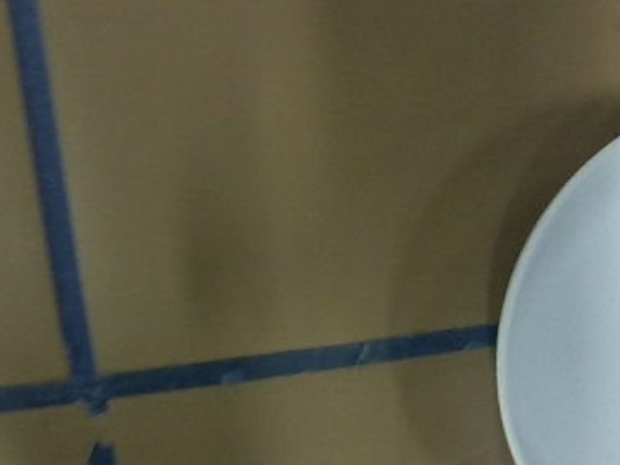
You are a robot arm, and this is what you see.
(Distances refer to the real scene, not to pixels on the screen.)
Operator: what is distance between pixel <211, 28> and pixel <575, 336>
Reply in plain English.
Robot: roughly 18.9 centimeters
Operator: Could you work out the distance between pixel <456, 452> and pixel <309, 155>? Reply in plain English.
Robot: It's about 13.8 centimeters.
Operator: Find which of pixel <456, 452> and pixel <136, 46> lies farther from the camera. Reply in plain English.
Robot: It would be pixel <456, 452>.
Operator: Guess how far pixel <211, 28> is from the lens. Reply in plain English.
Robot: I'd say 27.3 centimeters.
Operator: Distance of pixel <501, 297> from camera < 14 centimeters?
Robot: no
Operator: Estimate how far from the lens pixel <309, 155> is. Reply in plain English.
Robot: About 28.5 centimeters.
Operator: How far does the camera sit from pixel <177, 106>? Reply in plain English.
Robot: The depth is 27.4 centimeters.
